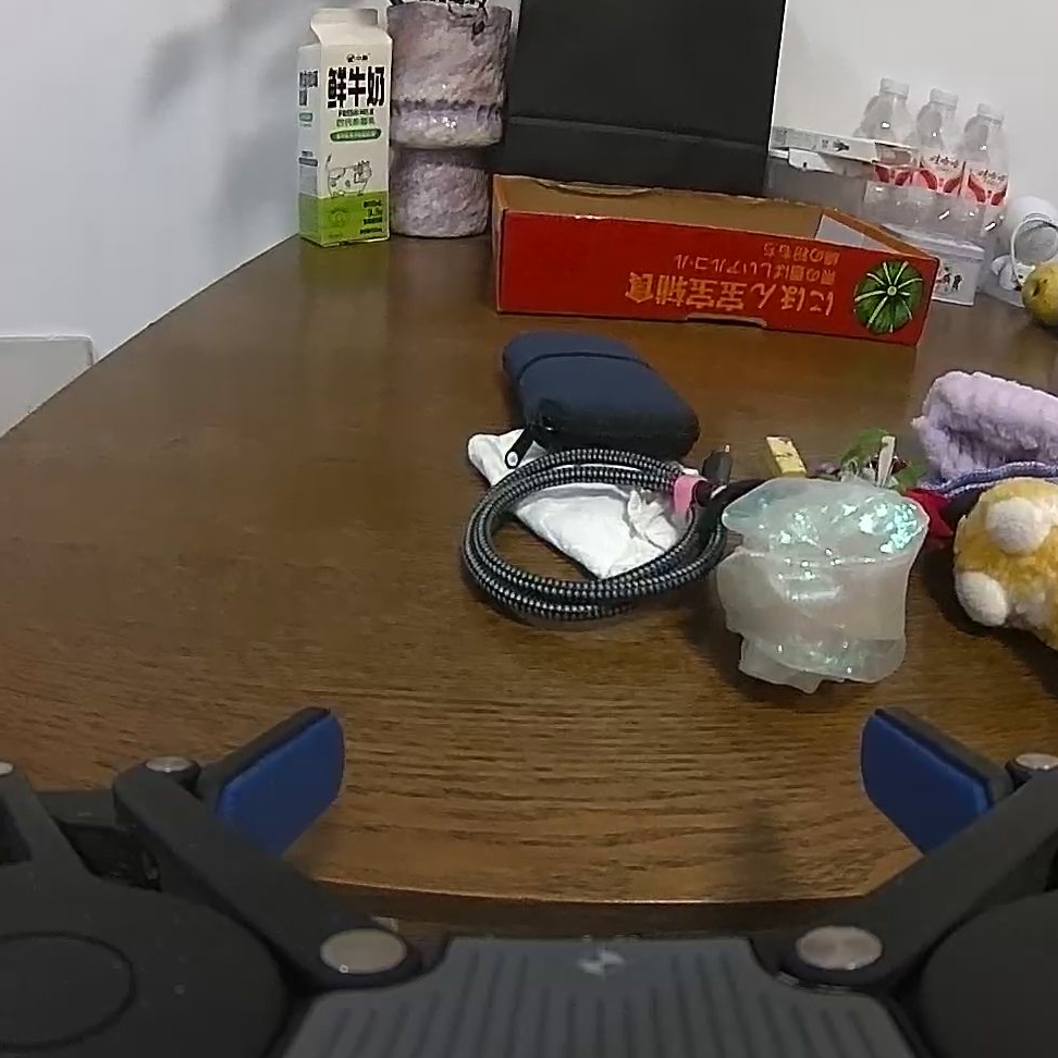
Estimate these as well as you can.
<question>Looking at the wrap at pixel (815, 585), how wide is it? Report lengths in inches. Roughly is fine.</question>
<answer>Around 2 inches, I'd say.</answer>
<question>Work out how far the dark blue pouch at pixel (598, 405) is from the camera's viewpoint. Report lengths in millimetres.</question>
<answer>It's about 322 millimetres away.</answer>
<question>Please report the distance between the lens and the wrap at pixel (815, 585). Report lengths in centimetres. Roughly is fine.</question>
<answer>The wrap at pixel (815, 585) sits about 21 centimetres away.</answer>
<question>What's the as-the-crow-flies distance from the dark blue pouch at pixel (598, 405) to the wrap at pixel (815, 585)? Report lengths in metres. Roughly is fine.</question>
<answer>My estimate is 0.14 metres.</answer>
